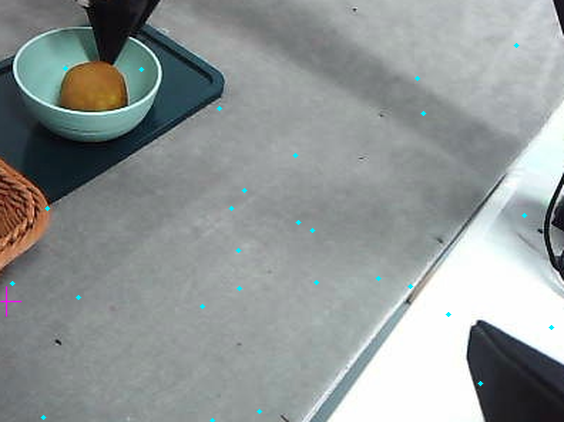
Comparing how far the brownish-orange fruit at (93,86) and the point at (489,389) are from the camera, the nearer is the point at (489,389).
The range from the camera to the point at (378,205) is 57.3 centimeters.
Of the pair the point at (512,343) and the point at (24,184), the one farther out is the point at (24,184).
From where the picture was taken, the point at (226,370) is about 43.8 centimeters away.
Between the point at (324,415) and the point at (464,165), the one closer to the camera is the point at (324,415).
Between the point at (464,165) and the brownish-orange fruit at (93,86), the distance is 35.4 centimeters.
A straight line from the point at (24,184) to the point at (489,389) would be 37.3 centimeters long.
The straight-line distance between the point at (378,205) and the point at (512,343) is 46.2 centimeters.
